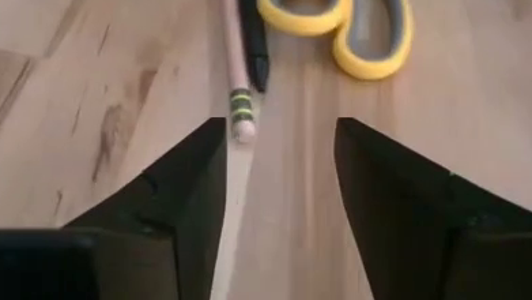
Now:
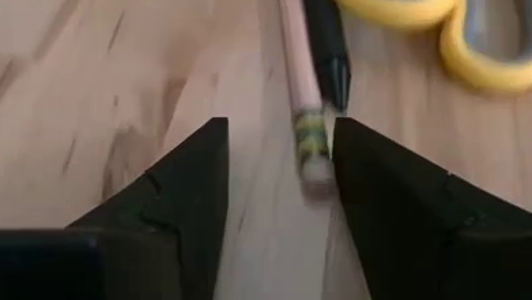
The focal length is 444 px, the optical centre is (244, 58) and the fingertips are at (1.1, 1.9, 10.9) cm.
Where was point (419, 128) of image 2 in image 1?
[315, 105]
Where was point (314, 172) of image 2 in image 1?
[241, 128]
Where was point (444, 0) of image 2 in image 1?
[335, 18]
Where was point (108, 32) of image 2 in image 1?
[98, 38]
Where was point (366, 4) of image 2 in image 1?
[281, 21]
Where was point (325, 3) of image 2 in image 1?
[255, 17]
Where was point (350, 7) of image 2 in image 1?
[270, 22]
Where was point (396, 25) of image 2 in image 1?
[301, 35]
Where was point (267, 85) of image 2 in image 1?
[212, 73]
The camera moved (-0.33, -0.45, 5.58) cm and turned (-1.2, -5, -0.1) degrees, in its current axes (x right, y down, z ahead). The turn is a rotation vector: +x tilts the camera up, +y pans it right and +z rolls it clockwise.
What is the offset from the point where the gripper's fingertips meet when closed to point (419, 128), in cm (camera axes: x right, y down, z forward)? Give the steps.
In image 1: (315, 105)
Lens distortion: small
Without the rotation = (315, 105) rotated by (1.2, 5, 0.1) degrees = (355, 97)
Disparity in x = 355 - 419 = -64 px
Pixels from centre = 355 - 244 = 111 px
Depth = (focal length * move right - pixels from centre * move ahead) / disparity = (444 * (-0.33) - 111 * 5.58) / (-64) = (-146.52 - 619.38) / (-64) = -765.9 / (-64) = 12.0 cm
Right of the camera = (x - centre x) * depth / focal length = (419 - 244) * 12.0 / 444 = 4.7 cm
Down from the camera = (y - centre y) * depth / focal length = (128 - 58) * 12.0 / 444 = 1.9 cm
From the fingertips = (right, down, depth) - fingertips = (4.7, 1.9, 12.0) - (1.1, 1.9, 10.9) = (3.6, 0.0, 1.1) cm
Between the fingers? maybe
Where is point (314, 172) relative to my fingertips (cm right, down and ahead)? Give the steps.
In image 1: (241, 128)
Lens distortion: small
Without the rotation = (241, 128) rotated by (1.2, 5, 0.1) degrees = (280, 119)
Disparity in y = 119 - 172 = -53 px
Pixels from centre = 119 - 58 = 61 px
Depth = (focal length * move down - pixels from centre * move ahead) / disparity = (444 * (-0.45) - 61 * 5.58) / (-53) = (-199.8 - 340.38) / (-53) = -540.18 / (-53) = 10.2 cm
Right of the camera = (x - centre x) * depth / focal length = (314 - 244) * 10.2 / 444 = 1.6 cm
Down from the camera = (y - centre y) * depth / focal length = (172 - 58) * 10.2 / 444 = 2.6 cm
From the fingertips = (right, down, depth) - fingertips = (1.6, 2.6, 10.2) - (1.1, 1.9, 10.9) = (0.5, 0.7, -0.7) cm
Between the fingers? yes
